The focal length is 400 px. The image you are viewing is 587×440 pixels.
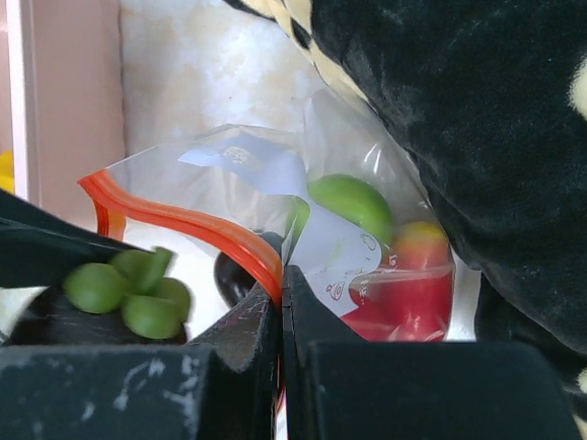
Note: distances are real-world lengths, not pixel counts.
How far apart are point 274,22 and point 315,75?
0.067m

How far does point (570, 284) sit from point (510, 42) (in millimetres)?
115

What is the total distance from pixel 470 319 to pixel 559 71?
23.3cm

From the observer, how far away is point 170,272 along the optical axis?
15.80 inches

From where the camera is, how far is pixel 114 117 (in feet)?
1.294

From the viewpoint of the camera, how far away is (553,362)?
0.225 meters

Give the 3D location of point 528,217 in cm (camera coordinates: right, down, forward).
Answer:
(11.6, -0.1, 19.4)

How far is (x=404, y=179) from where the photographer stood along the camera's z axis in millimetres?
326

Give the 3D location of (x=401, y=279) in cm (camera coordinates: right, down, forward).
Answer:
(7.6, 4.1, 27.8)

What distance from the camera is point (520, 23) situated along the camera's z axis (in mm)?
160

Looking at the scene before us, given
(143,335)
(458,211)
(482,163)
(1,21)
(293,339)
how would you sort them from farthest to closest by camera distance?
(1,21) > (458,211) > (482,163) > (143,335) > (293,339)

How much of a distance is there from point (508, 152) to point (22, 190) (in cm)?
30.0

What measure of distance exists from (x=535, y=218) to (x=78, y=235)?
0.204m

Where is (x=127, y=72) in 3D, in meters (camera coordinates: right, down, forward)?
(-0.175, -0.155, 0.414)

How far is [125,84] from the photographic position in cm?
41.4

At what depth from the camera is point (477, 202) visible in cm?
22.1

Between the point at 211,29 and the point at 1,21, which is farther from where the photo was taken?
the point at 1,21

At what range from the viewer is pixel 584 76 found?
0.496 ft

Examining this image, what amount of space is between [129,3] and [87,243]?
36.5 centimetres

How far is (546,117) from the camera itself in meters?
0.165

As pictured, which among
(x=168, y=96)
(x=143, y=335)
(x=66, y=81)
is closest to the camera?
(x=143, y=335)

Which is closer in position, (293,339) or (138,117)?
(293,339)
